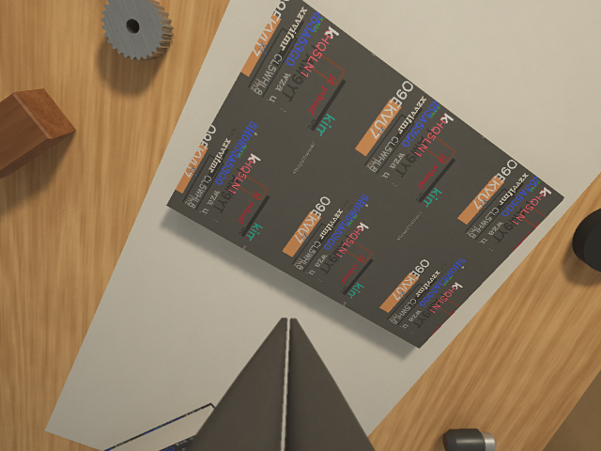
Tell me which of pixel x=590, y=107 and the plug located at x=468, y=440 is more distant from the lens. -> That would be the plug located at x=468, y=440.
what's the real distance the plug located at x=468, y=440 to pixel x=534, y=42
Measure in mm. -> Best guess: 341 mm.
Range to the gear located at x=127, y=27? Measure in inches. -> Estimated at 9.3 in.
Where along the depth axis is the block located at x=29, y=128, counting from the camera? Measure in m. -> Its depth is about 0.244 m.
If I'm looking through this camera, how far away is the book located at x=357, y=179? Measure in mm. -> That's 274 mm.
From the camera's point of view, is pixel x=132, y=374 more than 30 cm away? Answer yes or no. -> Yes
